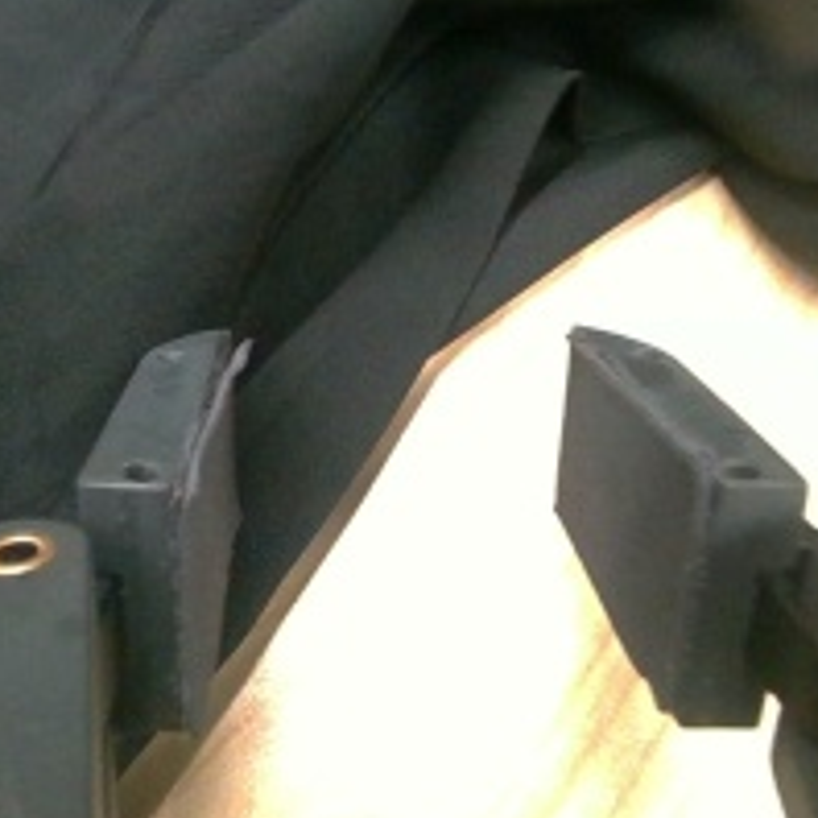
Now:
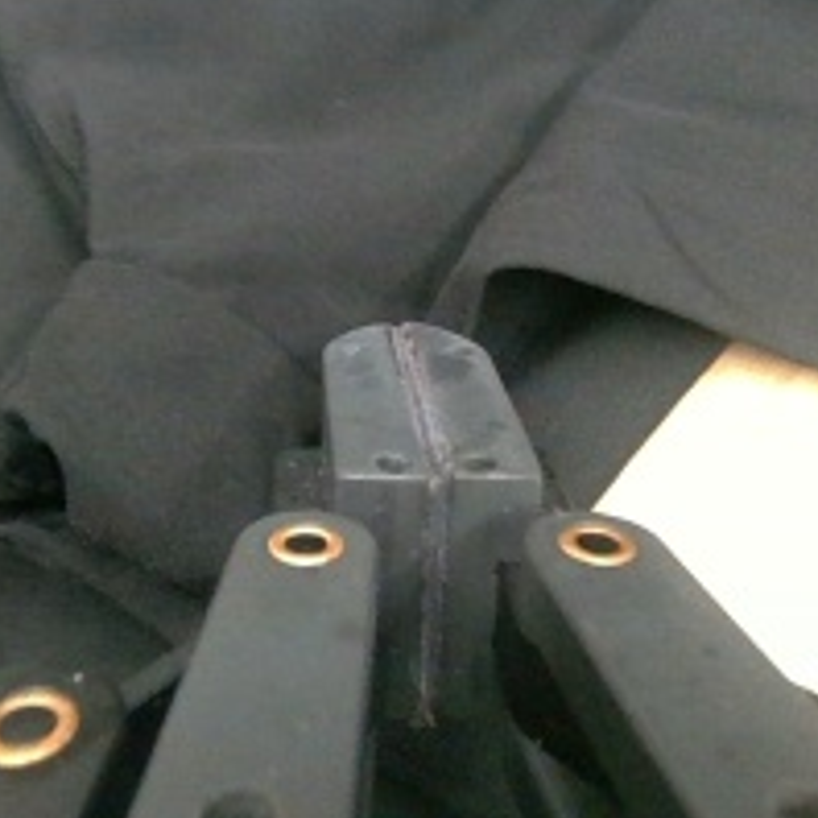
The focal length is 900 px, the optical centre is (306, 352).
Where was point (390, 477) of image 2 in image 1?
moved
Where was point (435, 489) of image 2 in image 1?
moved
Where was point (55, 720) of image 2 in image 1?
on the gripper
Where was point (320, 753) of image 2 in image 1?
on the gripper
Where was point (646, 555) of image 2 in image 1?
on the gripper
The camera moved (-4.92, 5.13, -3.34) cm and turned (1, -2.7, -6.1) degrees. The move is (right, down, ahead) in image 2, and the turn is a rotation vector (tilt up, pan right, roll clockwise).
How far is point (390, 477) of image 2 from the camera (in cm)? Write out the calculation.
Same point in image 1: it moved, so can't triangulate
Estimated depth ~ 8.2 cm
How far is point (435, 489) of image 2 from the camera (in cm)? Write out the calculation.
Same point in image 1: it moved, so can't triangulate
Estimated depth ~ 8.2 cm
